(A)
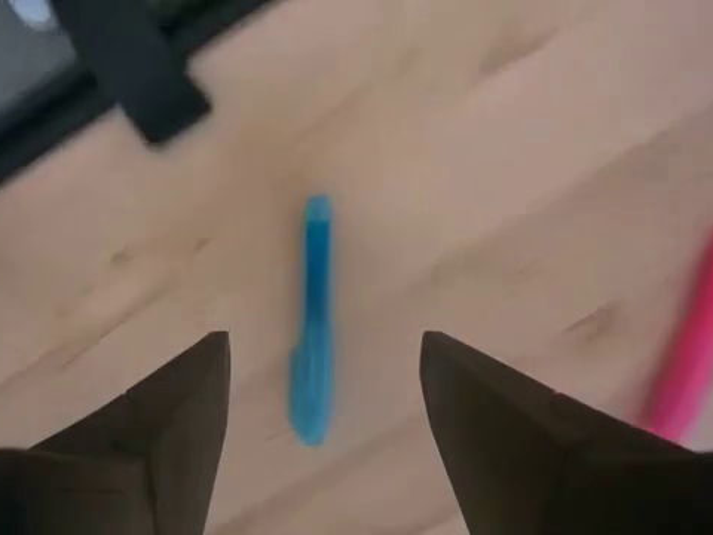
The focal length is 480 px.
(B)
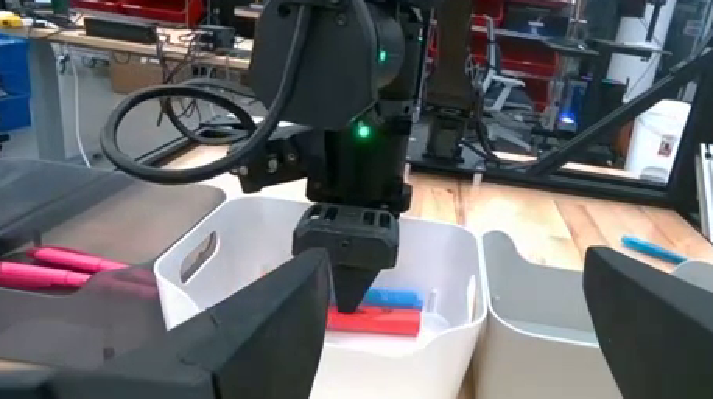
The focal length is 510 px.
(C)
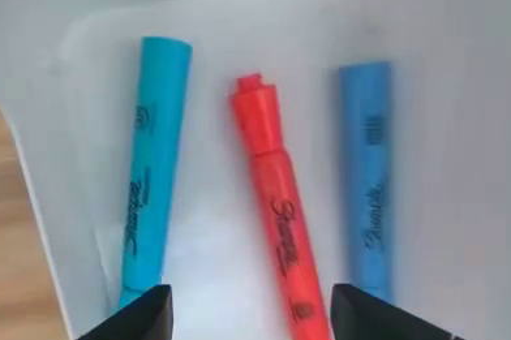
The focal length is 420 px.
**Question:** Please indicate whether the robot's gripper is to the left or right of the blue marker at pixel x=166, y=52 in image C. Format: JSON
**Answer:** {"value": "right"}

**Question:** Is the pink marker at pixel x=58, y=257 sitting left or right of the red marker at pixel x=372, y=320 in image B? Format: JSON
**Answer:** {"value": "left"}

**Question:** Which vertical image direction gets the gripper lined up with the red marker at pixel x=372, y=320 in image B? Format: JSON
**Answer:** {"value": "down"}

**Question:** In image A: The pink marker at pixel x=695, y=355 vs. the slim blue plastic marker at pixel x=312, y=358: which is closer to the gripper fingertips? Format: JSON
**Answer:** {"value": "slim blue plastic marker"}

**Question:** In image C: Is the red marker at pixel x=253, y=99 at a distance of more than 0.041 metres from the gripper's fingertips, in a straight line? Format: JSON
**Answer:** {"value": true}

